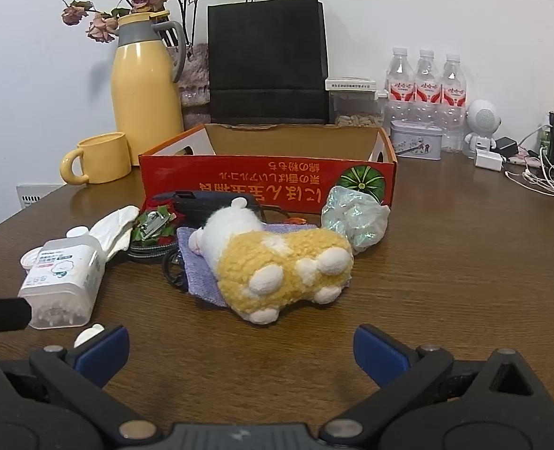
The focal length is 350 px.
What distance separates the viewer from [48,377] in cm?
6.3

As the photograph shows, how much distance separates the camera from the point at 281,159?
1.342 feet

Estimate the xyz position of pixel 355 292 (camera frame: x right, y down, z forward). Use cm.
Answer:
(6.8, 5.7, 29.4)

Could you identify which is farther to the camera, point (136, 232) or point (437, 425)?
point (136, 232)

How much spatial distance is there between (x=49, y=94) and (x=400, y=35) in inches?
43.18

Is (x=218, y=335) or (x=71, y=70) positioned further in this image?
(x=71, y=70)

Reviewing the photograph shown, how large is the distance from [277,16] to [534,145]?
0.693 meters

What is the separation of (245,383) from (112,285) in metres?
0.172

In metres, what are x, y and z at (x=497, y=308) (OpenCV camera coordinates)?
(0.197, 0.070, 0.261)

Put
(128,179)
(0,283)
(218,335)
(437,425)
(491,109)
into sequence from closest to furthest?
(437,425) < (218,335) < (0,283) < (128,179) < (491,109)

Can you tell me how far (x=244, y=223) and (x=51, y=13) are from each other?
3.754 ft

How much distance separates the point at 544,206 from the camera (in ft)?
1.537

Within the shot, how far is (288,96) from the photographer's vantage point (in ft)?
2.345

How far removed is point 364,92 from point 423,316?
1.648 ft

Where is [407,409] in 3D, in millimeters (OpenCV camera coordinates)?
(29, 39, 65)

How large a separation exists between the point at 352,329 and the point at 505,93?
0.773 m

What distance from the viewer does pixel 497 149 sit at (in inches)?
27.25

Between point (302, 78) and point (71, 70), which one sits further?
point (71, 70)

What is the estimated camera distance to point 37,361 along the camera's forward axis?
0.226ft

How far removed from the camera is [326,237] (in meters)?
0.261

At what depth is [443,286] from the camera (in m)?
0.295

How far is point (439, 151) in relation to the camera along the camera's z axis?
0.667 metres

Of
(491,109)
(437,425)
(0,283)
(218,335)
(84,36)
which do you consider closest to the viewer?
(437,425)
